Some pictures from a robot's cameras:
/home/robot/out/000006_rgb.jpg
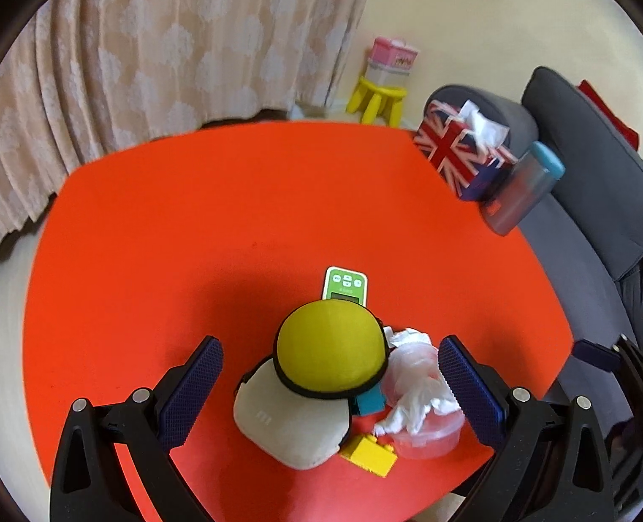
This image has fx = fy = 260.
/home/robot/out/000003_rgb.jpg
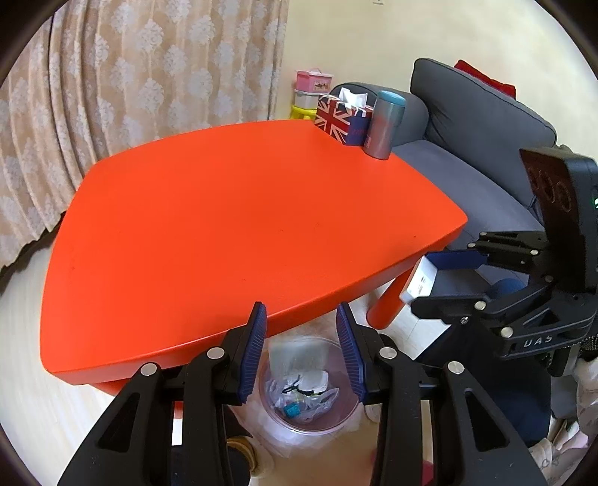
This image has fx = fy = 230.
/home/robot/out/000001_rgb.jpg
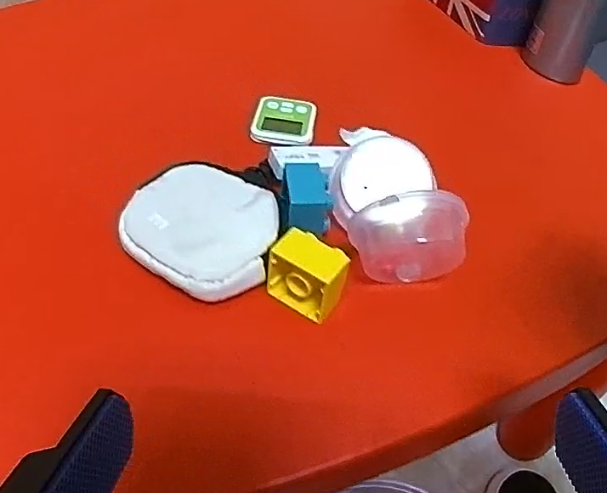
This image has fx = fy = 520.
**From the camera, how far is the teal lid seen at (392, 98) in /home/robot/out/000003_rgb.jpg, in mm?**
In camera coordinates, the teal lid seen at (392, 98) in /home/robot/out/000003_rgb.jpg has a depth of 370 mm.

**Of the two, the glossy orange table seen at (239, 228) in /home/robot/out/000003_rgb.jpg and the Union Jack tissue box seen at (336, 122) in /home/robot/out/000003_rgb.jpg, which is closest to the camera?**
From the camera's viewpoint, the closer of the glossy orange table seen at (239, 228) in /home/robot/out/000003_rgb.jpg and the Union Jack tissue box seen at (336, 122) in /home/robot/out/000003_rgb.jpg is the glossy orange table.

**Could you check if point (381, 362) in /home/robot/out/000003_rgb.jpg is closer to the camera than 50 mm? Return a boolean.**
false

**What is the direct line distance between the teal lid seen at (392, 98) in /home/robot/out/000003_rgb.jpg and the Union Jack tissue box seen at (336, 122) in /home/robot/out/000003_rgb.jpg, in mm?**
Measured in 3D, the distance from the teal lid seen at (392, 98) in /home/robot/out/000003_rgb.jpg to the Union Jack tissue box seen at (336, 122) in /home/robot/out/000003_rgb.jpg is 161 mm.

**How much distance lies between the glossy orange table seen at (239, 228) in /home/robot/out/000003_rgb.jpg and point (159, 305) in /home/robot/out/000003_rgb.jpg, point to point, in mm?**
The distance of the glossy orange table seen at (239, 228) in /home/robot/out/000003_rgb.jpg from point (159, 305) in /home/robot/out/000003_rgb.jpg is about 133 mm.

